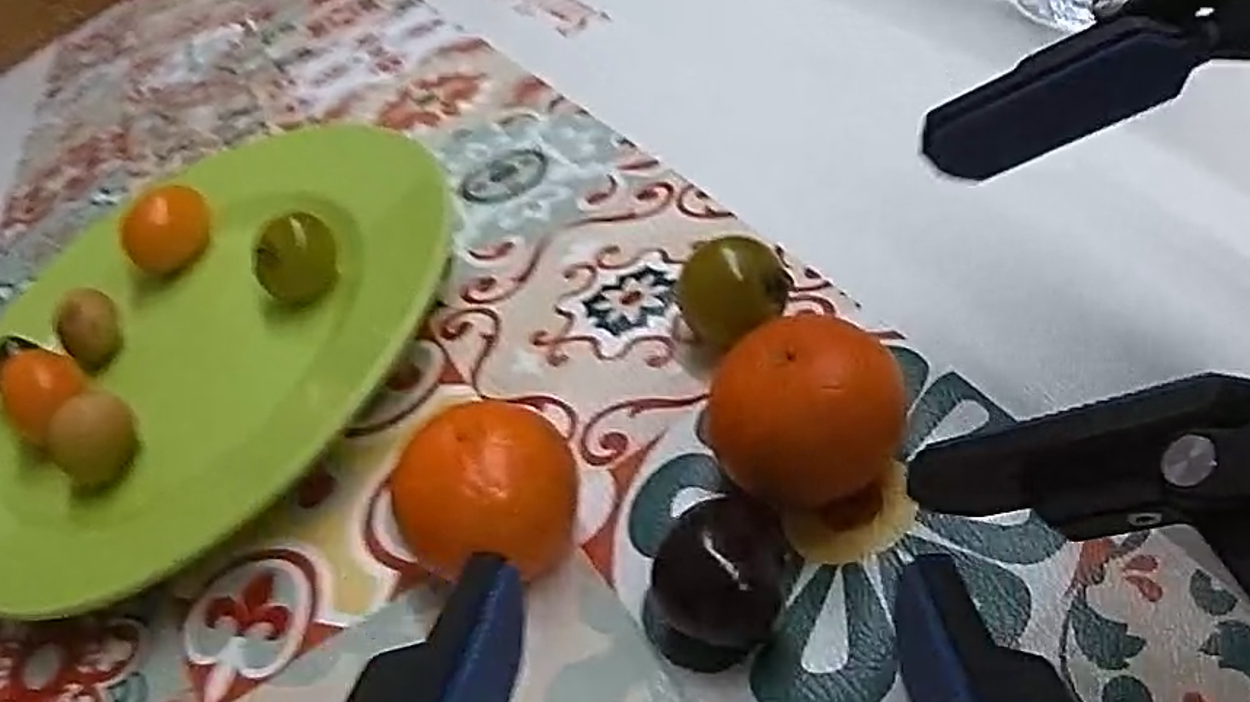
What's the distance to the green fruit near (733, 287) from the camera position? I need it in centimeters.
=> Roughly 20.9 cm
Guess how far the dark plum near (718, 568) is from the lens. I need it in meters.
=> Roughly 0.155 m
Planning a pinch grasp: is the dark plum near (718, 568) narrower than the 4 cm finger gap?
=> Yep
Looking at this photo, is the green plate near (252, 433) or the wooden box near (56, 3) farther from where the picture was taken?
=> The wooden box
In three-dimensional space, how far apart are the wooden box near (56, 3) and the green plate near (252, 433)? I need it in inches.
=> Roughly 34.2 in
